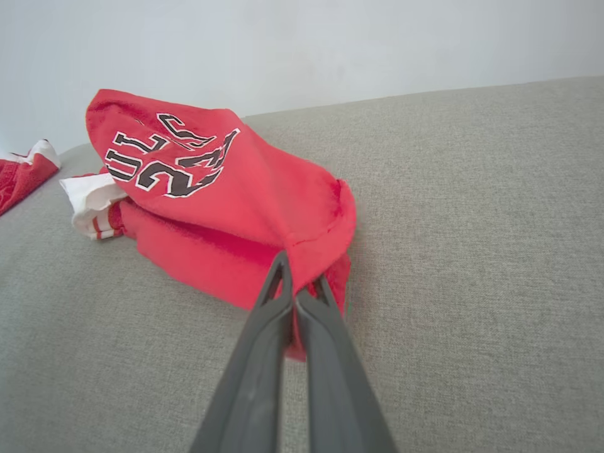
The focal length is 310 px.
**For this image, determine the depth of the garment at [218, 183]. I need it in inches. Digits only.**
8.9

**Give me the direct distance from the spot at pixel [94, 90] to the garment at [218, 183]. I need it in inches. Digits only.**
28.7

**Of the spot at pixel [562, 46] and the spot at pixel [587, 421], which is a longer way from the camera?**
spot at pixel [562, 46]

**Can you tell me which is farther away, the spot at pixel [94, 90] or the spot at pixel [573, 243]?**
spot at pixel [94, 90]

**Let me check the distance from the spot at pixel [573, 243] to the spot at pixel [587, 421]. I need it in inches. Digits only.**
4.0

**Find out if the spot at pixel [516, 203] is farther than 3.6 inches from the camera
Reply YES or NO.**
YES

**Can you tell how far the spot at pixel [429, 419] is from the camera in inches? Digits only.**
5.3

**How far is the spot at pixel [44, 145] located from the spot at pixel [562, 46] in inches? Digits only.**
31.6

